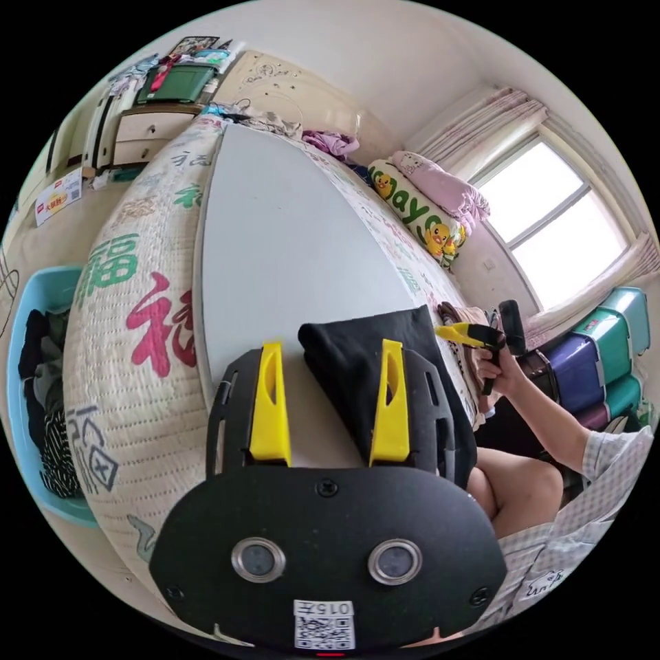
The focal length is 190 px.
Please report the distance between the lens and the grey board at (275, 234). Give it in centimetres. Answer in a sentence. The image puts the grey board at (275, 234) at a depth of 32.8 cm.
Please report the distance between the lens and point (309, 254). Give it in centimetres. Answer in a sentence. The image puts point (309, 254) at a depth of 36.0 cm.
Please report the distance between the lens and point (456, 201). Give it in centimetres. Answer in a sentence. The image puts point (456, 201) at a depth of 106.2 cm.
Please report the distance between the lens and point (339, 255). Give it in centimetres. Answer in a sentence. The image puts point (339, 255) at a depth of 42.5 cm.
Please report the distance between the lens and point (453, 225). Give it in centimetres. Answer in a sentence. The image puts point (453, 225) at a depth of 120.7 cm.
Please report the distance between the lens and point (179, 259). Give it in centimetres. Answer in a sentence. The image puts point (179, 259) at a depth of 21.2 cm.
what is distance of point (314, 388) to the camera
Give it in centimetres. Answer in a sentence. The camera depth at point (314, 388) is 21.8 cm.
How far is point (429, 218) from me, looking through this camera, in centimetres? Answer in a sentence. The camera sees point (429, 218) at a depth of 127.1 cm.
